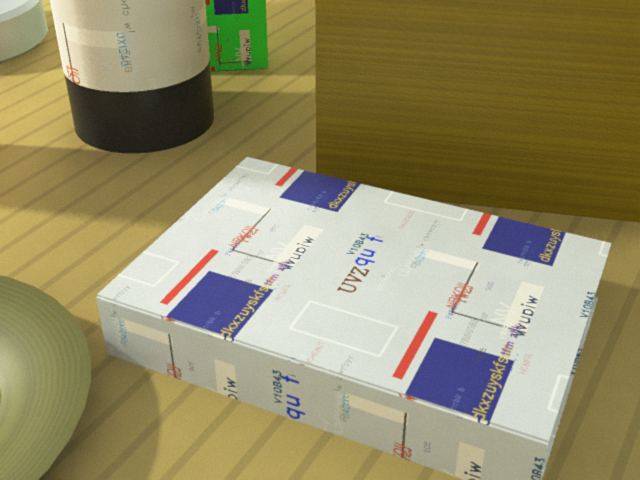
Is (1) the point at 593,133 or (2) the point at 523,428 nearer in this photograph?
(2) the point at 523,428

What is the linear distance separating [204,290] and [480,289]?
0.113m

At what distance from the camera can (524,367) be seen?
1.002 ft

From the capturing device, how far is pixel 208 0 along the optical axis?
1.863ft

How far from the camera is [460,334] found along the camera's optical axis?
320mm

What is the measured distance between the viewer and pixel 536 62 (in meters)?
0.402

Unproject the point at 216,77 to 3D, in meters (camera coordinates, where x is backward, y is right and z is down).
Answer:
(-0.590, -0.073, -0.114)

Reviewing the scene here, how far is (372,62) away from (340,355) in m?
0.171

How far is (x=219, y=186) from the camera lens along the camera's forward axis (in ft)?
1.342

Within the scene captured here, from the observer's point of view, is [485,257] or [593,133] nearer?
[485,257]

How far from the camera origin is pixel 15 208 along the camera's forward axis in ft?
1.482

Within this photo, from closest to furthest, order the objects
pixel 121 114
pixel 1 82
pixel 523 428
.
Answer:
1. pixel 523 428
2. pixel 121 114
3. pixel 1 82

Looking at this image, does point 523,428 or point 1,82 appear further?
point 1,82

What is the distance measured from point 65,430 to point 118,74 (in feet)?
0.769

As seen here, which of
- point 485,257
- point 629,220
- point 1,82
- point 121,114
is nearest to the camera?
point 485,257

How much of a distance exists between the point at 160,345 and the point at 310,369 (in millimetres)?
69

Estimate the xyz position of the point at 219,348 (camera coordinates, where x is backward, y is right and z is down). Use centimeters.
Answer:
(-32.4, -3.9, 4.2)

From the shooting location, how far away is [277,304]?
0.335 meters

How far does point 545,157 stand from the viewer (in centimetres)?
42.9

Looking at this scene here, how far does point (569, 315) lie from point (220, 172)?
22.8 cm

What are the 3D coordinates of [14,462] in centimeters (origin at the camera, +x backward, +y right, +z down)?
(-29.5, -10.7, 7.8)

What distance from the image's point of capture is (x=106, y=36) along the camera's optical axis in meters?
0.459

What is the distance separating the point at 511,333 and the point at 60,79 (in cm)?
39.7
